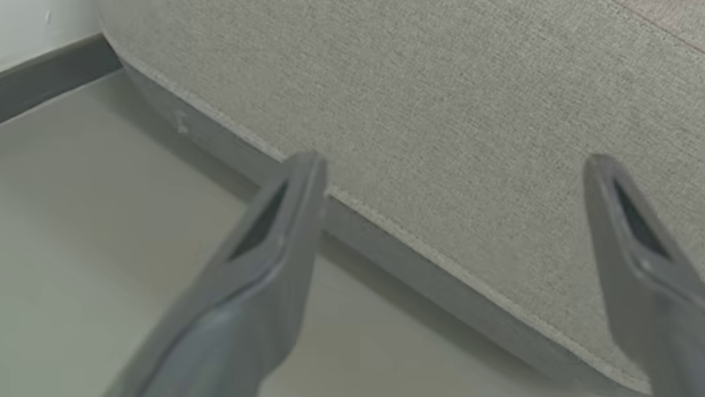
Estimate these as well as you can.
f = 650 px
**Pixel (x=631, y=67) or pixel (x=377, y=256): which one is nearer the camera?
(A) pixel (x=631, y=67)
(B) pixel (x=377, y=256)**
A

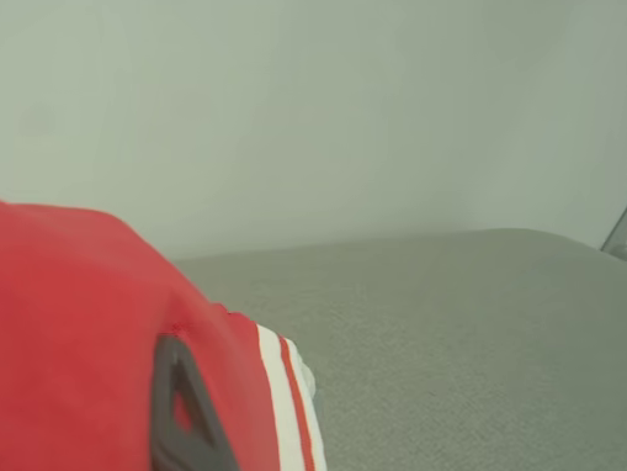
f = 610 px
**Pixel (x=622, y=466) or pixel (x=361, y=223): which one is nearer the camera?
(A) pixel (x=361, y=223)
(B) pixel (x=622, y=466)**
B

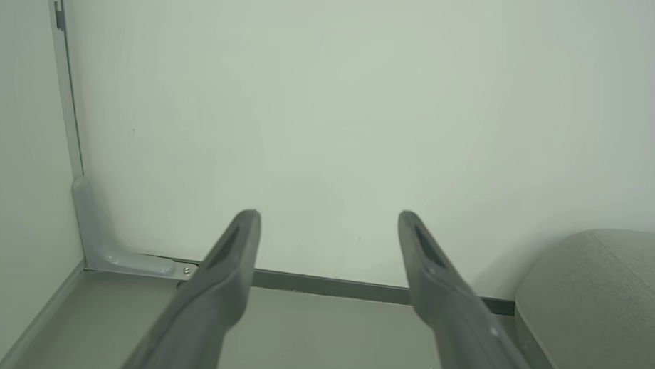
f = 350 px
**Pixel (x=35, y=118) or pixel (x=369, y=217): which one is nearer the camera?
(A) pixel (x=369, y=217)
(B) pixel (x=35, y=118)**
B

